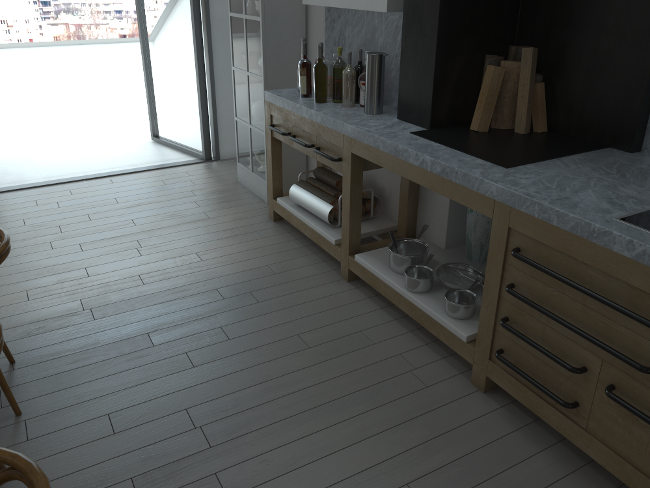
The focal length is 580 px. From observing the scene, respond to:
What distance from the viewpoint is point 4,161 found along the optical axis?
5666mm

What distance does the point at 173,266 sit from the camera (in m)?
3.69

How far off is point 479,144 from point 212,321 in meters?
1.65

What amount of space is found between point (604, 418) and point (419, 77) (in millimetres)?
1825

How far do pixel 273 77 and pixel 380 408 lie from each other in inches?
107

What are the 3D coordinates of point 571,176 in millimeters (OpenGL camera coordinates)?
(1004, 273, -2340)

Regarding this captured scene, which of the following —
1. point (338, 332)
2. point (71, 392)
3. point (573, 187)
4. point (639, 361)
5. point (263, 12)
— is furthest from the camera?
point (263, 12)

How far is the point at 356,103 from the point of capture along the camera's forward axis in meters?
3.60

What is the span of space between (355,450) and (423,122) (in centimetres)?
169

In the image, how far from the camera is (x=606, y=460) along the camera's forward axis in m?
2.08

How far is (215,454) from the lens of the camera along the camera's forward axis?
2.27 m

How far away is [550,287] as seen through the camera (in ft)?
7.03

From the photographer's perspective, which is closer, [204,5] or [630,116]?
[630,116]

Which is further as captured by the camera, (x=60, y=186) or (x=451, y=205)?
(x=60, y=186)

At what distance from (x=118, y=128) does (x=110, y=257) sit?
3.59m

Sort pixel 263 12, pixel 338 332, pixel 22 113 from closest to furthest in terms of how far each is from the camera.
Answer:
pixel 338 332 → pixel 263 12 → pixel 22 113

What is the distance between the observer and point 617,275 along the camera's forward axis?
6.15 feet

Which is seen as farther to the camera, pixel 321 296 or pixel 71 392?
pixel 321 296

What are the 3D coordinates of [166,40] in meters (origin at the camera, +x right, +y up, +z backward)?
(-6.11, 7.82, -22.01)

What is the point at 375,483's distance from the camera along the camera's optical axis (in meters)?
2.15

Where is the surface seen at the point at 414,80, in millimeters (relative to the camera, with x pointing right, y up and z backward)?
(473, 867, -3039)

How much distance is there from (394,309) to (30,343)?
1.90 meters

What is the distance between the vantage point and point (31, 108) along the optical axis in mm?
7827
